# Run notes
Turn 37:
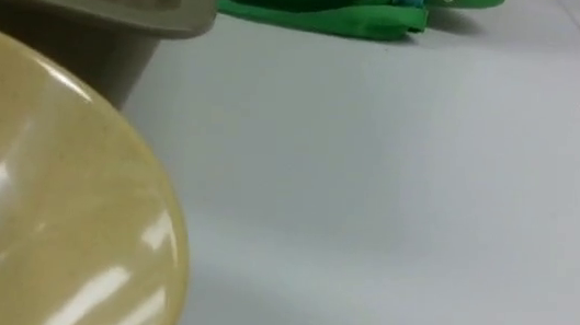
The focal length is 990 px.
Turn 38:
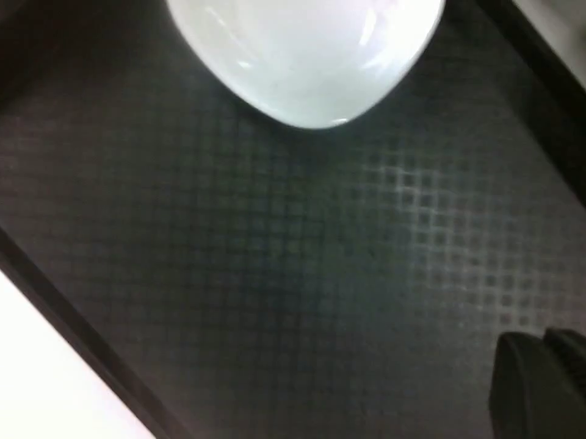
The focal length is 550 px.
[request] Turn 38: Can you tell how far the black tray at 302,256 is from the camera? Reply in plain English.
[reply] It's roughly 293 mm from the lens.
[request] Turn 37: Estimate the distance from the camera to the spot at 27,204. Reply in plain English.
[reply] The spot at 27,204 sits about 279 mm away.
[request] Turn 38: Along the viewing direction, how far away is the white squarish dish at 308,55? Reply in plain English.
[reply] Around 289 mm.
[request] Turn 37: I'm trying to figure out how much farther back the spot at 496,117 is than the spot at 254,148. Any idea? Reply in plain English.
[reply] Looks like 93 mm.
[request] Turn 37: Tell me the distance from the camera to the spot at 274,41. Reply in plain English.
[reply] Depth: 541 mm.
